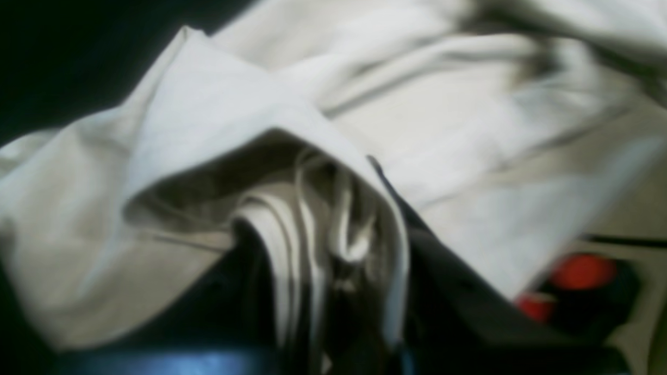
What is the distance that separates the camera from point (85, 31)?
16.2cm

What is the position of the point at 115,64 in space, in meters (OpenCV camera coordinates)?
(-0.118, -0.067, 0.164)

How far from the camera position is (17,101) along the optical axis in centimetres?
16.0

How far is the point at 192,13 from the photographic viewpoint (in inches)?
6.50

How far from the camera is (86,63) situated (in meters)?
0.163

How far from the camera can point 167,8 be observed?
0.165 metres

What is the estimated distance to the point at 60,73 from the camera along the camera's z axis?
0.162 metres

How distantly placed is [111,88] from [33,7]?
5.7 centimetres

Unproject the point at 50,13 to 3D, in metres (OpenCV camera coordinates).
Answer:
(-0.150, -0.093, 0.159)

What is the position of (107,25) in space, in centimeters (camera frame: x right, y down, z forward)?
(-12.3, -8.8, 16.4)

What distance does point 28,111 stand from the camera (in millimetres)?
160

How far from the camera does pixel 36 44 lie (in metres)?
0.159

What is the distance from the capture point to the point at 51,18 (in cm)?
15.9

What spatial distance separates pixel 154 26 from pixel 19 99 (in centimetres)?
8.1
